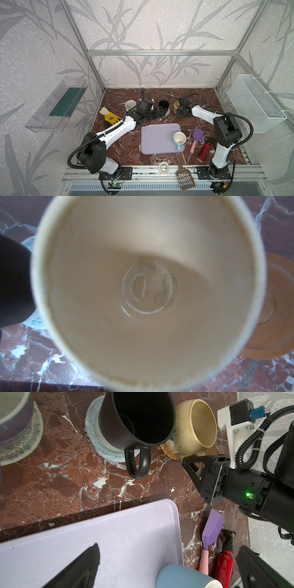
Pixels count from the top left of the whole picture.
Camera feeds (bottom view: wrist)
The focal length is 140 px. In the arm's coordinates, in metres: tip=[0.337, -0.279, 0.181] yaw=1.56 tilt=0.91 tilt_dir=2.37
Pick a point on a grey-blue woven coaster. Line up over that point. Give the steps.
Grey-blue woven coaster: pixel (109, 455)
Where the gripper would land: (93, 522)
Gap right in the image ≈ 0.018 m
Gap up in the image ≈ 0.096 m
Image right, in the arm's axes = (cos(yaw), sin(yaw)) = (cos(1.56), sin(1.56)) = (0.011, 1.000)
Image up, in the arm's axes = (-sin(yaw), cos(yaw)) = (-1.000, 0.011)
Move = gap right × image right + gap up × image up = 0.018 × (0.011, 1.000) + 0.096 × (-1.000, 0.011) = (-0.096, 0.019) m
Target = tip + move = (0.337, -0.279) + (-0.096, 0.019) = (0.241, -0.260) m
Length of the move = √((-0.096)² + 0.019²) = 0.098 m
Lined up before moving (within 0.02 m)? 0.098 ≥ 0.02, so no
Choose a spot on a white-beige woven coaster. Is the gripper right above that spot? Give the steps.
White-beige woven coaster: pixel (29, 437)
Where the gripper would land: (93, 522)
Gap right in the image ≈ -0.078 m
Gap up in the image ≈ 0.102 m
Image right, in the arm's axes = (cos(yaw), sin(yaw)) = (cos(1.56), sin(1.56)) = (0.011, 1.000)
Image up, in the arm's axes = (-sin(yaw), cos(yaw)) = (-1.000, 0.011)
Move = gap right × image right + gap up × image up = -0.078 × (0.011, 1.000) + 0.102 × (-1.000, 0.011) = (-0.103, -0.077) m
Target = tip + move = (0.337, -0.279) + (-0.103, -0.077) = (0.234, -0.356) m
Length of the move = √((-0.103)² + (-0.077)²) = 0.129 m
Lined up (within 0.02 m)? 0.129 ≥ 0.02, so no
